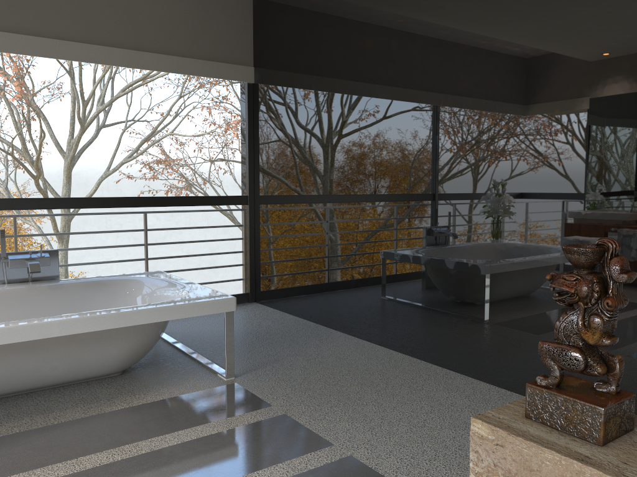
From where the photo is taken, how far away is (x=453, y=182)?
11.2 feet

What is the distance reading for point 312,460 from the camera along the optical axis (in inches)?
93.0

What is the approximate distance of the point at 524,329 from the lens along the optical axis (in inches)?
121

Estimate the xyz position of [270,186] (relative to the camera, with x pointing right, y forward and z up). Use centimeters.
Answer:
(-46, 523, 44)

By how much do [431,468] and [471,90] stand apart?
2.12 metres

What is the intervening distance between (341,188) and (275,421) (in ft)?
6.85

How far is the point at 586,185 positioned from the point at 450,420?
1.35 metres

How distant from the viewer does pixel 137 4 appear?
4.71m

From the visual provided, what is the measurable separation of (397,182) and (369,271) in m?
0.72

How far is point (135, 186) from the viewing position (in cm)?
651

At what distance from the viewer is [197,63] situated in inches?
198

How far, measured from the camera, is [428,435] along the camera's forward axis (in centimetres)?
260

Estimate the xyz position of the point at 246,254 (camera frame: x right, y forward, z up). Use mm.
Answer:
(-1258, 9575, -371)

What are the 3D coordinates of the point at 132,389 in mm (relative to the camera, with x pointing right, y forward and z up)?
(-1076, 3187, -907)

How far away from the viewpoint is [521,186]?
3.03 meters

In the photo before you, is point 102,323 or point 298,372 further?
point 298,372

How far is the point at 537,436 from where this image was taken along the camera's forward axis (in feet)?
3.43

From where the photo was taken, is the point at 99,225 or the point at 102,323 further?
the point at 99,225

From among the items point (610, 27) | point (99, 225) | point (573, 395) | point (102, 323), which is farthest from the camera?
point (99, 225)

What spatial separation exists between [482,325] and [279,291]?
233cm

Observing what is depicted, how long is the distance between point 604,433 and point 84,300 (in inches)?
142

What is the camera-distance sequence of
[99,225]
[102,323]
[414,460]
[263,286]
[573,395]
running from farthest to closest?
[99,225]
[263,286]
[102,323]
[414,460]
[573,395]

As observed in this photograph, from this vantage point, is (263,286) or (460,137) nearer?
(460,137)
